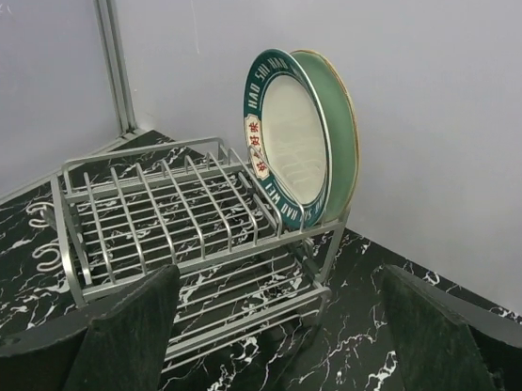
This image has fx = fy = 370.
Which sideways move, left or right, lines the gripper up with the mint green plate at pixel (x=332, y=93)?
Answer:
Right.
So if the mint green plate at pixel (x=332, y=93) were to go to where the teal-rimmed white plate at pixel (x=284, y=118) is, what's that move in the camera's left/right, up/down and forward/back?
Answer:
Left by 4.5 centimetres, down by 0.2 centimetres and forward by 7.5 centimetres.
